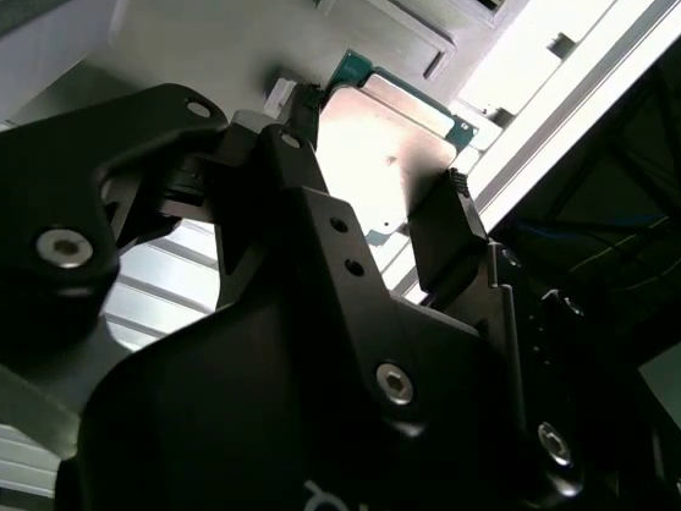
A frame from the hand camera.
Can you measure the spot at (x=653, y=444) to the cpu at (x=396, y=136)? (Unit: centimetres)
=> approximately 9.9 centimeters
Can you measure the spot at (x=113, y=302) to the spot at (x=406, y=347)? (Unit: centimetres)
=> approximately 28.6 centimeters
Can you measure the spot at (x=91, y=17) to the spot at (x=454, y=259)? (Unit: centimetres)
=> approximately 15.2 centimeters
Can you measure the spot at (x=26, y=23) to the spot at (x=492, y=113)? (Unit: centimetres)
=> approximately 19.2 centimeters
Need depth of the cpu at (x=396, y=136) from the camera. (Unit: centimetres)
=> approximately 14.5 centimeters
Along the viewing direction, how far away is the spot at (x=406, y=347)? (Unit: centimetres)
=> approximately 7.5 centimeters
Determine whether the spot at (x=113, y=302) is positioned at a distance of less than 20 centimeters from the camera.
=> nope
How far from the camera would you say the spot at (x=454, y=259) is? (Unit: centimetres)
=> approximately 14.0 centimeters
